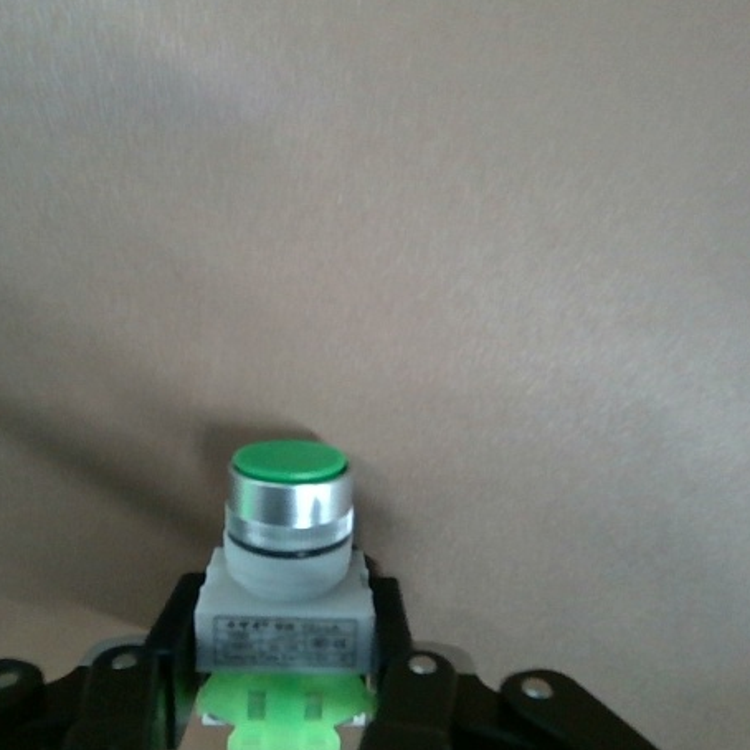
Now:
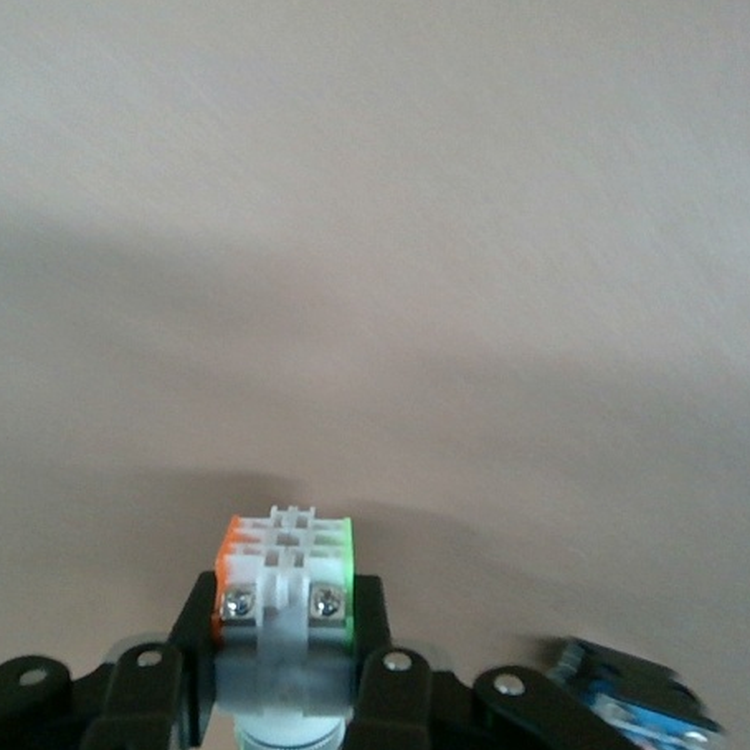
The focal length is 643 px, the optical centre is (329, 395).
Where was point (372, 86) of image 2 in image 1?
[269, 278]
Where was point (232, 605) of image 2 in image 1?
moved
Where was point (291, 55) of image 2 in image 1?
[187, 205]
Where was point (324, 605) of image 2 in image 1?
moved
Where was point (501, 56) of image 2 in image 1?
[419, 302]
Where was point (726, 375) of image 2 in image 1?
hidden
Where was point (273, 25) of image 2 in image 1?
[176, 163]
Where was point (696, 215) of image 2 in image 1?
[554, 530]
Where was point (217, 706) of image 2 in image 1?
on the gripper
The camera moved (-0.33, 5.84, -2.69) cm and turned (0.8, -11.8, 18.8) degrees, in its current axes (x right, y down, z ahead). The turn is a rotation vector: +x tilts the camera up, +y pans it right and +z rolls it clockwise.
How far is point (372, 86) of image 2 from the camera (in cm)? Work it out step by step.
Match in image 1: (269, 278)
Lens distortion: small
Corrected for the turn = (269, 278) rotated by (-0.8, 11.8, -18.8) degrees = (367, 291)
Disparity in y = 291 - 86 = 205 px
Pixels from centre = 291 - 395 = -104 px
Depth = (focal length * move down - pixels from centre * move ahead) / disparity = (643 * 5.84 - (-104) * (-2.69)) / 205 = (3755.12 - 279.76) / 205 = 3475.36 / 205 = 17.0 cm
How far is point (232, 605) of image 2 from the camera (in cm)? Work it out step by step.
Match in image 1: it moved, so can't triangulate
Depth: about 13.1 cm
